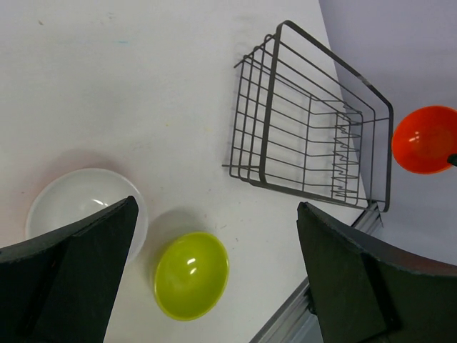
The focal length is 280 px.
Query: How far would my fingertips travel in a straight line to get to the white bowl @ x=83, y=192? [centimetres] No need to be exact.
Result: approximately 24 cm
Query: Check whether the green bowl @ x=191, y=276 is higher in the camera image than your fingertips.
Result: nope
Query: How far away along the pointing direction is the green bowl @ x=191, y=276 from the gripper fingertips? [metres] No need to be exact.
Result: approximately 0.06 m
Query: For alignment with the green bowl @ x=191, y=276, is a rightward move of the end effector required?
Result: nope
